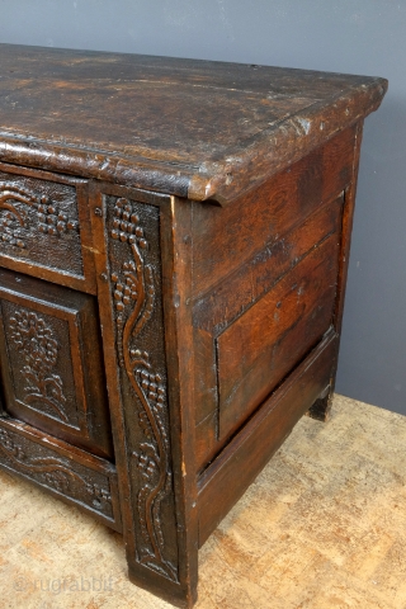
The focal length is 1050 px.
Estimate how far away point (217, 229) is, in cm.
147.4
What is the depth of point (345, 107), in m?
1.645
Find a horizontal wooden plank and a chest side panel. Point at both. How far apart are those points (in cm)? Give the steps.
Horizontal wooden plank: pixel (261, 438), depth ≈ 180.4 cm
Chest side panel: pixel (264, 288), depth ≈ 165.9 cm
Gap in the image plane ≈ 25.4 cm
Depth gap = 180.4 - 165.9 = 14.5 cm
Distance = sqrt(gap in the image plane^2 + depth gap^2) = sqrt(25.4^2 + 14.5^2) = 29.2 cm
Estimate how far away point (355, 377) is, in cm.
216.8
